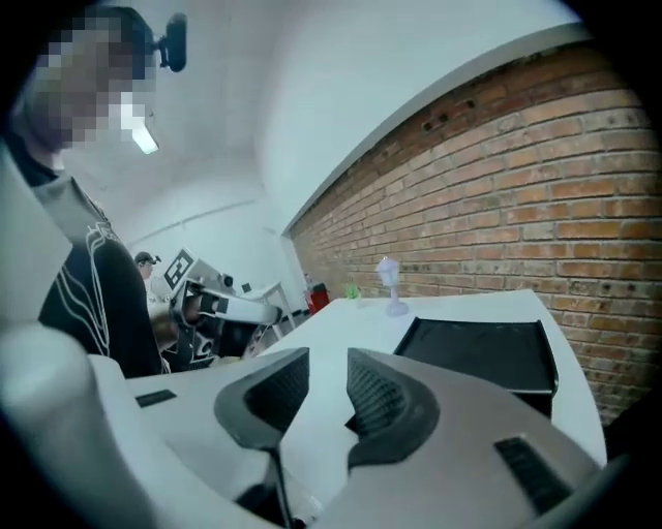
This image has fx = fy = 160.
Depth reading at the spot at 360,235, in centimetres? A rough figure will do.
100
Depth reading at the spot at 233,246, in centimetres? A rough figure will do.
191
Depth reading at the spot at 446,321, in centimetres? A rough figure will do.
25
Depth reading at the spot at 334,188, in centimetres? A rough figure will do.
105
